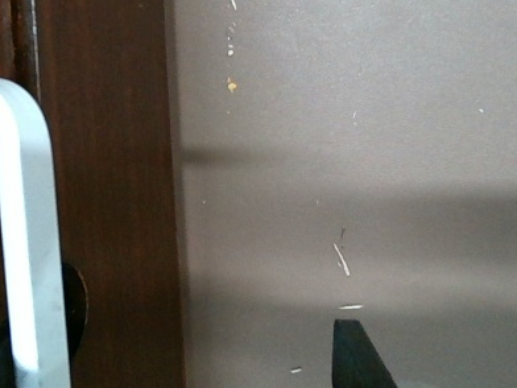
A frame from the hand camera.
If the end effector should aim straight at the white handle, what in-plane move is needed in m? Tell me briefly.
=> 0.037 m left and 0.071 m up, roughly.
